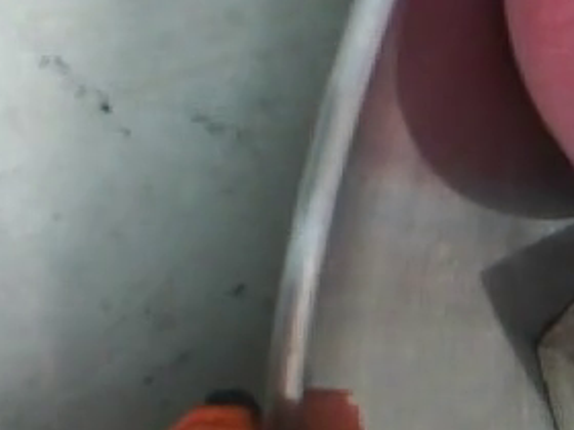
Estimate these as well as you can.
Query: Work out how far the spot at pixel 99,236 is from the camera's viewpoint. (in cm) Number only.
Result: 11.8
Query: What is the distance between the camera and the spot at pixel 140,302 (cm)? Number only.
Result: 12.3
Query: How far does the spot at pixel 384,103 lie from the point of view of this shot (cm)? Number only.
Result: 12.3
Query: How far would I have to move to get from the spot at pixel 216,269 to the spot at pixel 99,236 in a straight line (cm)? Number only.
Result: 1.7
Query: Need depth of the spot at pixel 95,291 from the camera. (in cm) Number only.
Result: 11.9
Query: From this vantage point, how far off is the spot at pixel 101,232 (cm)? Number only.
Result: 11.8
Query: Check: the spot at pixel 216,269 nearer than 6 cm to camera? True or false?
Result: false
